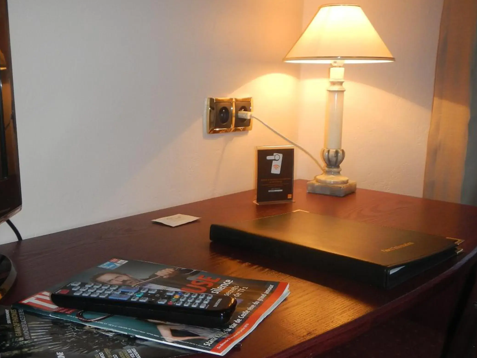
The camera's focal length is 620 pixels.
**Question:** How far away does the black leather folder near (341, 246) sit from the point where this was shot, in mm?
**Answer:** Around 837 mm

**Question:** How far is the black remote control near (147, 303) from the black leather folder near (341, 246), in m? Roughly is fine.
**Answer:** Around 0.30 m

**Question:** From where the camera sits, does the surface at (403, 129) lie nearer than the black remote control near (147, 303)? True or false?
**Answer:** False

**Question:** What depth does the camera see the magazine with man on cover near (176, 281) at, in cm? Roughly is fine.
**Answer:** Around 75 cm

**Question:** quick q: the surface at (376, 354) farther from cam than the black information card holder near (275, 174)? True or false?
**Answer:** False

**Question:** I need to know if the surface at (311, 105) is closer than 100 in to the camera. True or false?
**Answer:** True

